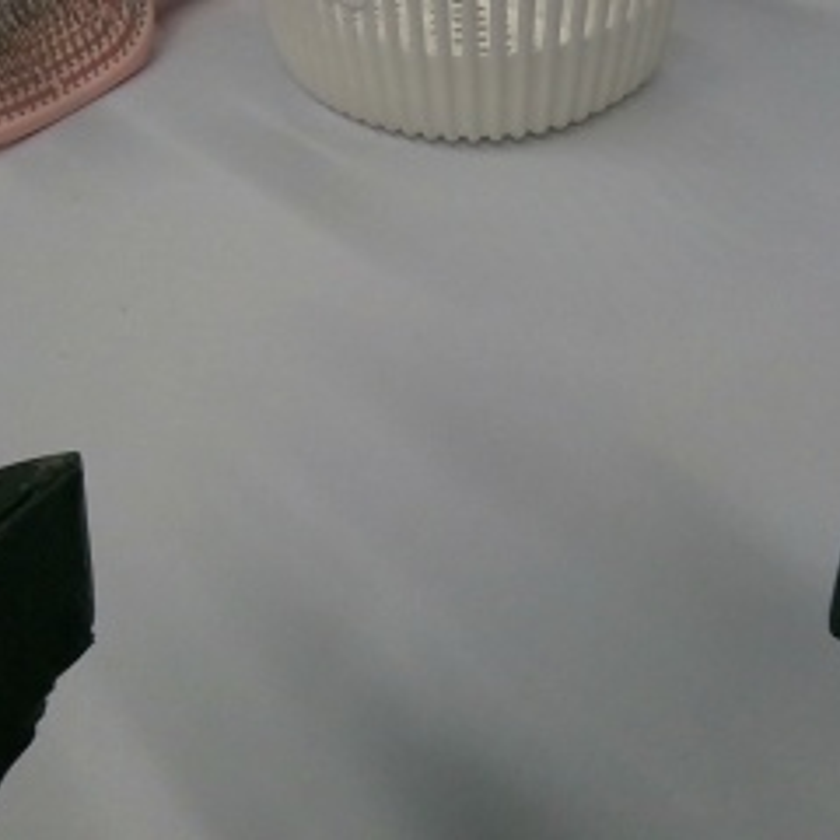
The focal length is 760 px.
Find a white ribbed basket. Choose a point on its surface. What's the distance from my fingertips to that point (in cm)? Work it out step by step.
Where the fingertips would meet: at (444, 464), depth ≈ 11.2 cm
White ribbed basket: at (439, 68), depth ≈ 22.5 cm
Ahead = object depth − fingertip depth = 22.5 − 11.2 = 11.3 cm
Right of the fingertips ≈ 0.8 cm
Down from the fingertips ≈ -11.1 cm
Distance = √(ahead² + right² + down²) = √(11.3² + 0.8² + (-11.1)²) = 15.9 cm
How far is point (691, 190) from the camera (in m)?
0.22
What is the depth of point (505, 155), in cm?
24.1
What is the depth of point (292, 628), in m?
0.16
